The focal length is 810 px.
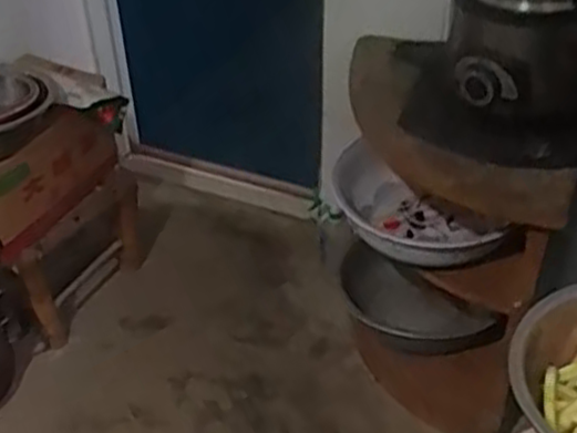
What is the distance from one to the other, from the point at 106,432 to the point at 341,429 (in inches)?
19.35

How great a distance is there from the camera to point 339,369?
185.1 cm

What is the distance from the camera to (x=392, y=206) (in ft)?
5.363

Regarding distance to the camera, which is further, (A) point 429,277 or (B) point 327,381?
(B) point 327,381

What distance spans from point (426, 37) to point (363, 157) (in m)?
0.263

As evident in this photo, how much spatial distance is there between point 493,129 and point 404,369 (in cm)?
56.5

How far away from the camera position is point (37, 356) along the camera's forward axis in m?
1.828

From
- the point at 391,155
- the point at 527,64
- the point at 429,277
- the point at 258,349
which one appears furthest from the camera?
the point at 258,349

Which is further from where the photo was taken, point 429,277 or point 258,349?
point 258,349

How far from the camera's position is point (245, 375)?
1783 mm

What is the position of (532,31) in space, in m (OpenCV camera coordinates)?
(0.358, -0.272, 1.267)

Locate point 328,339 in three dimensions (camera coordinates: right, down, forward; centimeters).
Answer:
(8.9, 28.0, 184.7)

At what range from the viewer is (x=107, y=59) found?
1.895 metres

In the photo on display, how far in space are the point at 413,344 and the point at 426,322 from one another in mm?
51

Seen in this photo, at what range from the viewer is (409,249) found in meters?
1.447

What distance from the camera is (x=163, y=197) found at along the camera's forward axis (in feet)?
7.347

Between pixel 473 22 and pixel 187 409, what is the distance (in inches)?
36.62

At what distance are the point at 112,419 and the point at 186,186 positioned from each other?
770 millimetres

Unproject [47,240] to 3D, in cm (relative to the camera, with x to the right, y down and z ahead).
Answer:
(-52.1, 5.2, 170.9)

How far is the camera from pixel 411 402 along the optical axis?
1633mm

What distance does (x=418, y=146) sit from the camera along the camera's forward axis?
1394 millimetres

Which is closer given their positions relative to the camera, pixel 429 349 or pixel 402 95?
pixel 402 95

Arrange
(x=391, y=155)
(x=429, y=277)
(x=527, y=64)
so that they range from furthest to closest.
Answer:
(x=429, y=277) → (x=391, y=155) → (x=527, y=64)
